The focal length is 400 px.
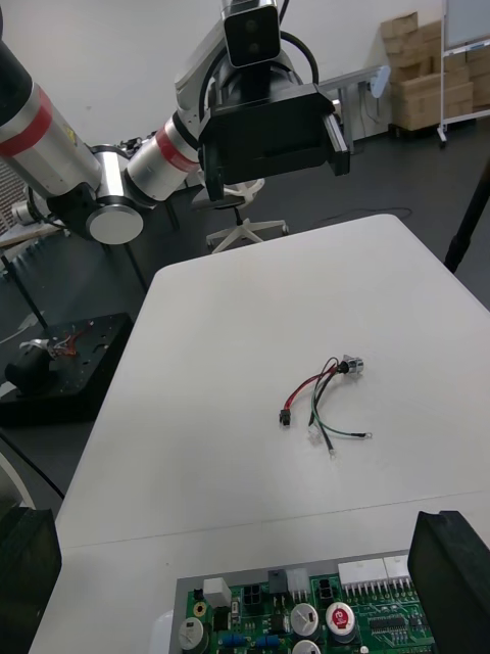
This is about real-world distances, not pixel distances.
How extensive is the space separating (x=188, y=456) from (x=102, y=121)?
5131mm

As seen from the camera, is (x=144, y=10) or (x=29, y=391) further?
(x=144, y=10)

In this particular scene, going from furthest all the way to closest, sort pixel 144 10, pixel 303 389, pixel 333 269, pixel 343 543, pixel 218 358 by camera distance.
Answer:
pixel 144 10 → pixel 333 269 → pixel 218 358 → pixel 303 389 → pixel 343 543

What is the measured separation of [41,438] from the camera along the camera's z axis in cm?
188.2

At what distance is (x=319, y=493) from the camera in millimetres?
497

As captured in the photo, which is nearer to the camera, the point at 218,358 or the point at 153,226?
the point at 218,358

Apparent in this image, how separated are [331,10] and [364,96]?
91.7 centimetres

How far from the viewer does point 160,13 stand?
4.152 meters

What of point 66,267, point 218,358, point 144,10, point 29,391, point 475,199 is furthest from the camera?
point 144,10

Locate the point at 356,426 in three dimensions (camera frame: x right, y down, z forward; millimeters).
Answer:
(166, 139, 565)

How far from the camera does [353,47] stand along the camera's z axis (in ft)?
14.160

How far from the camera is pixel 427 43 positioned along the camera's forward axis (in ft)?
13.293

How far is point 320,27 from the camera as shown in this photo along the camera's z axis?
4.219 m

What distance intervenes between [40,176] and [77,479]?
44.6cm

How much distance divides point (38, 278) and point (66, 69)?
2.494m

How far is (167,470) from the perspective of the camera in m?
0.591

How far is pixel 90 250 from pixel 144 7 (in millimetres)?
2603

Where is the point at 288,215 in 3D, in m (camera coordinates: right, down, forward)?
(0.435, -1.001, 3.556)

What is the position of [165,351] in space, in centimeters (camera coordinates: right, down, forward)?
(-15.8, 4.9, 86.6)

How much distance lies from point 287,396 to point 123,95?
501.2 centimetres

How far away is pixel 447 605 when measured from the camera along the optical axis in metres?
0.081

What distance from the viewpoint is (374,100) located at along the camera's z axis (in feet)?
15.039

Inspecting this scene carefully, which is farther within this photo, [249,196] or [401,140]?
[401,140]
